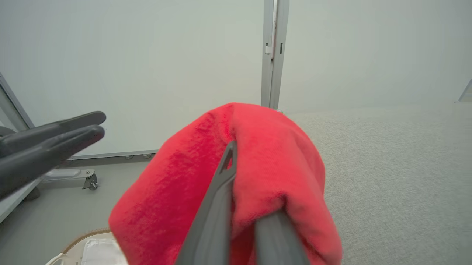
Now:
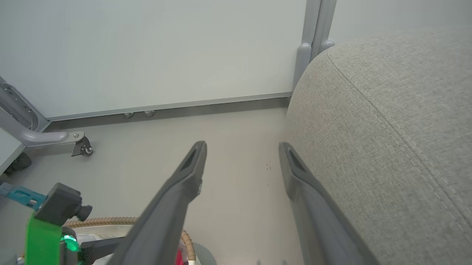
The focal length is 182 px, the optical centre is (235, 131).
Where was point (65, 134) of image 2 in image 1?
[78, 170]
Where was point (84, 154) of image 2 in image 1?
[91, 188]
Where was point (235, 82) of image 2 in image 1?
hidden
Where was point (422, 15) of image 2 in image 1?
[335, 95]
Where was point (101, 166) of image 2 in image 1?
[105, 197]
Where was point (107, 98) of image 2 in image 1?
[117, 143]
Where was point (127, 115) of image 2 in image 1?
[127, 157]
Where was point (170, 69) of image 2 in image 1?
[170, 124]
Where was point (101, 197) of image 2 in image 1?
[105, 222]
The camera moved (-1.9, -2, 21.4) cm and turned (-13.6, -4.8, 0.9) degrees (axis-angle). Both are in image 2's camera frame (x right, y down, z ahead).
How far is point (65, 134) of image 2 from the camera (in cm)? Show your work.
Match in image 1: (78, 170)
Lens distortion: too large to triangulate
Depth by eye ≈ 57.3 cm
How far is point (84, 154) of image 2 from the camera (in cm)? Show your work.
Match in image 1: (91, 188)
Lens distortion: small
Corrected for the turn = (91, 188) rotated by (13.6, 4.8, -0.9) degrees = (120, 143)
Parallax in x = 120 − 84 = 36 px
Pixels from centre = 120 − 235 = -115 px
Depth = (focal length × move right − pixels from centre × move ahead) ÷ parallax = (182 × (-1.9) − (-115) × 21.4) ÷ 36 = (-345.8 − (-2461)) ÷ 36 = 2115.2 ÷ 36 = 58.8 cm
